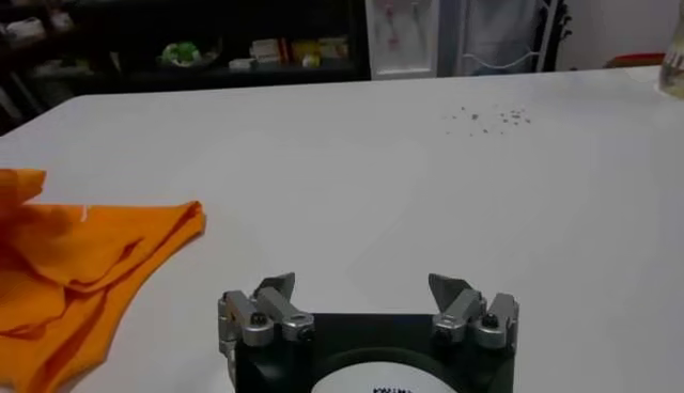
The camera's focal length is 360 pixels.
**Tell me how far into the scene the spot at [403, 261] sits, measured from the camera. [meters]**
about 0.320 meters

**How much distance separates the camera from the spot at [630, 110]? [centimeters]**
about 47.0 centimeters

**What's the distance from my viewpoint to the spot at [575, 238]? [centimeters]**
about 31.5 centimeters

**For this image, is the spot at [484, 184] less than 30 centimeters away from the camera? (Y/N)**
N

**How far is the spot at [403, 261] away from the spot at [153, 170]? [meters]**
about 0.390 meters

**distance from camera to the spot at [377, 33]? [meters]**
about 1.487 meters

